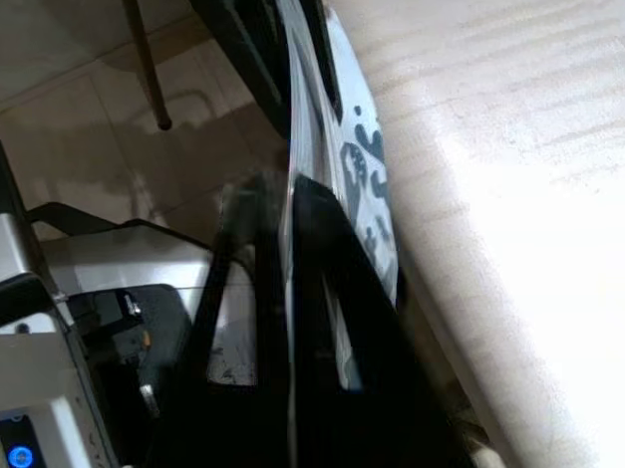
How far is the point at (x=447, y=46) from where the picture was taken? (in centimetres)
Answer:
33.2 centimetres
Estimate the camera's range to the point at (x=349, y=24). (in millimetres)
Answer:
333 millimetres
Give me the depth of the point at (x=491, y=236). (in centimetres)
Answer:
31.9 centimetres
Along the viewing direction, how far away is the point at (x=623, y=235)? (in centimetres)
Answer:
32.0 centimetres
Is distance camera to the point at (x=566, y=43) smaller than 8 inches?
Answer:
no
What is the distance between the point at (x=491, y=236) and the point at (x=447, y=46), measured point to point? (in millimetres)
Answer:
98 millimetres
